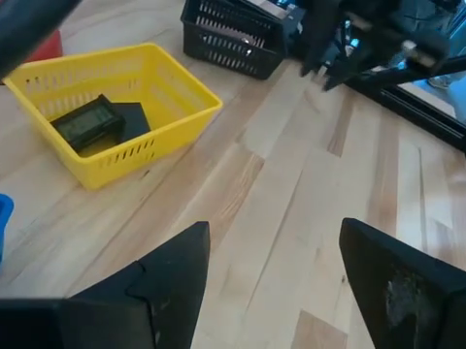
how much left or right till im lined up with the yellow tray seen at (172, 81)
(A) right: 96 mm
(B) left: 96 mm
B
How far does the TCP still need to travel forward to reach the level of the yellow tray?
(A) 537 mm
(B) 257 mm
B
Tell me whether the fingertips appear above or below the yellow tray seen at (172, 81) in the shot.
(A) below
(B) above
A
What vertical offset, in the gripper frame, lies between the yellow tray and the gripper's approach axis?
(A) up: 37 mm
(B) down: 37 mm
A
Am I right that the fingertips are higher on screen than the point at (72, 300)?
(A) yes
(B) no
A
